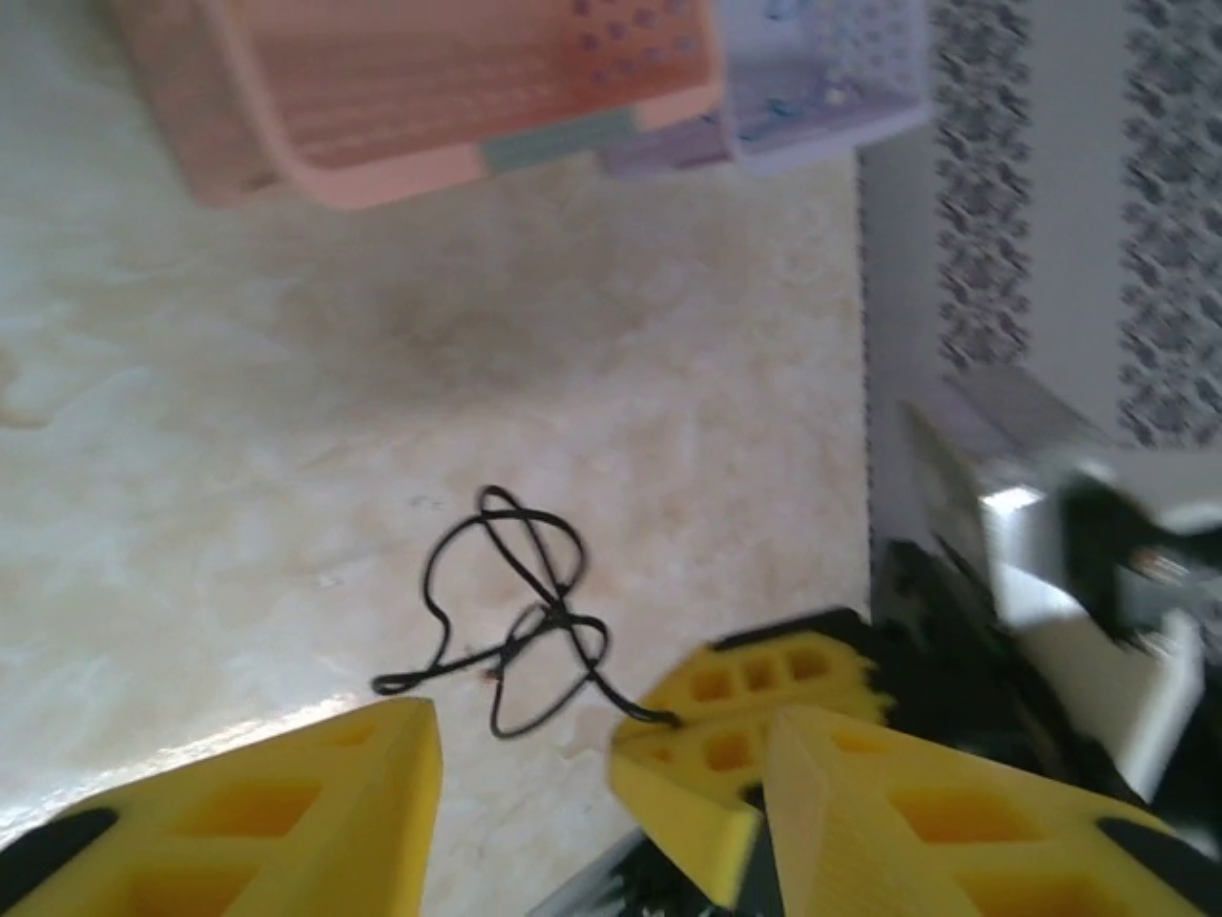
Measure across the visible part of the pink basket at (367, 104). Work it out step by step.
Real size ≈ 20.6 cm
Edges: (153, 104), (715, 104)
Size in pixels = 715 - 153 = 562 px
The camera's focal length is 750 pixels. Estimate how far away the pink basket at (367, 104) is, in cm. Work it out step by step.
Distance from the camera = focal length * real size / size in pixels = 750 * 20.6 / 562 = 27.5 cm
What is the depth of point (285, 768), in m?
0.07
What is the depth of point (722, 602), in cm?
48.6
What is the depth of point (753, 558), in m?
0.51
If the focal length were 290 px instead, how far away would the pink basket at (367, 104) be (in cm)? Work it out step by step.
Distance from the camera = focal length * real size / size in pixels = 290 * 20.6 / 562 = 10.6 cm
